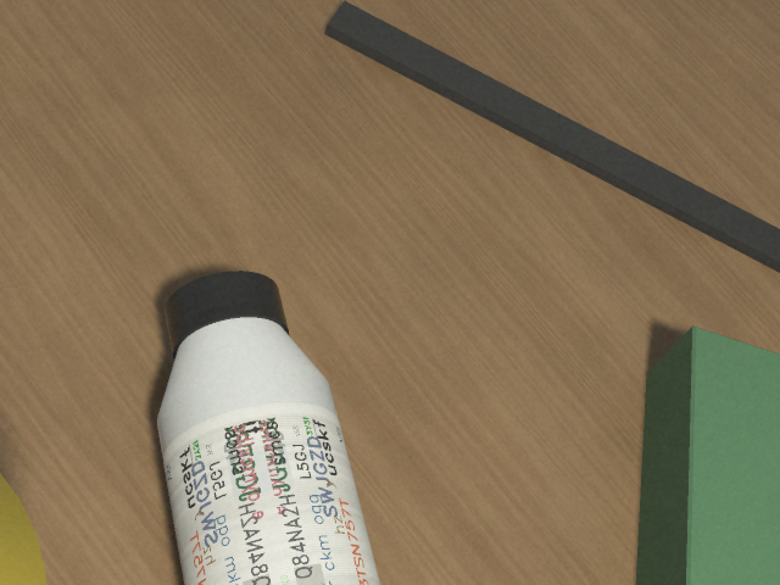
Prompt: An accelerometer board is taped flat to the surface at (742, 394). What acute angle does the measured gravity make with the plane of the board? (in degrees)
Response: 90°

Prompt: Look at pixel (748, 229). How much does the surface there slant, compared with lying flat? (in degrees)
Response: 0°

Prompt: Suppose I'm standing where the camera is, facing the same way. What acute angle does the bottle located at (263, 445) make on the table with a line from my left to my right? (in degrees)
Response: 75°

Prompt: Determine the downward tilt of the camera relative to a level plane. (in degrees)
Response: 53°

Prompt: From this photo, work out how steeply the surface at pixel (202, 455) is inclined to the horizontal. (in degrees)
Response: 48°

